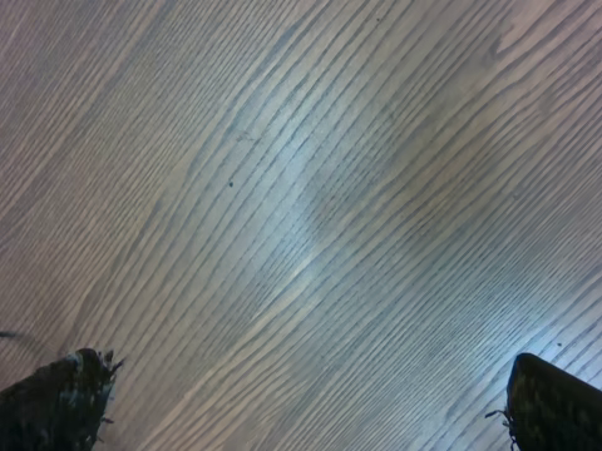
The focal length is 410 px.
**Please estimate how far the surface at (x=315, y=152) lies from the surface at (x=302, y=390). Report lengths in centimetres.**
The actual distance between the surface at (x=315, y=152) and the surface at (x=302, y=390) is close to 19.4 cm.

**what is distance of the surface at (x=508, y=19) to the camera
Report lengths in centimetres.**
From where the picture was taken, the surface at (x=508, y=19) is about 27.1 cm away.

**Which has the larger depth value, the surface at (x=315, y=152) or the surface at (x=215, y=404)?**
Of the surface at (x=315, y=152) and the surface at (x=215, y=404), the more remote from the camera is the surface at (x=215, y=404).

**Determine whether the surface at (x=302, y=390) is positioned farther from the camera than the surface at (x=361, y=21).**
yep

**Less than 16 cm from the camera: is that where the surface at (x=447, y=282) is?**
nope

